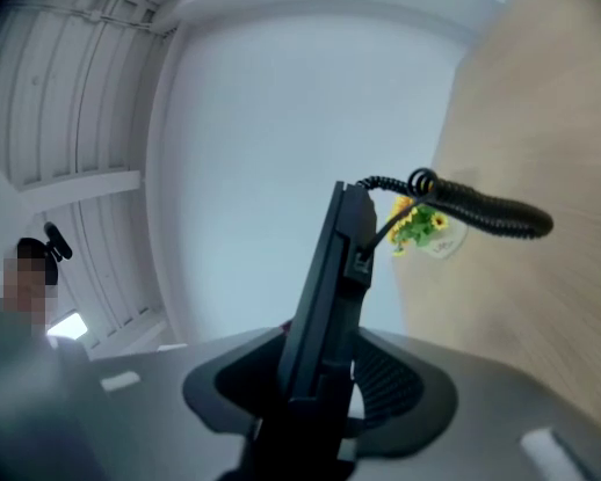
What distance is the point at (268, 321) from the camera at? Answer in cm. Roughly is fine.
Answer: I'd say 124 centimeters.
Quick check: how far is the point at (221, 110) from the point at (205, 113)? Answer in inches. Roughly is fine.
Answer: 5 inches
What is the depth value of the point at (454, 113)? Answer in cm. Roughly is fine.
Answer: Roughly 43 centimeters from the viewpoint.
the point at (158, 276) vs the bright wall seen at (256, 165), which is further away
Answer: It would be the point at (158, 276).
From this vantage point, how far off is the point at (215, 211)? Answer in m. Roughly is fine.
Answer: I'd estimate 1.09 meters.
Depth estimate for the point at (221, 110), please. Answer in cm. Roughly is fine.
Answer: Around 87 centimeters.
